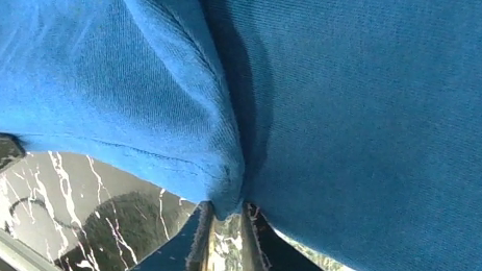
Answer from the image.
The wrinkled blue cloth at pixel [336, 66]: nearer than 3.1 centimetres to the end effector's fingertips? Return a boolean.
False

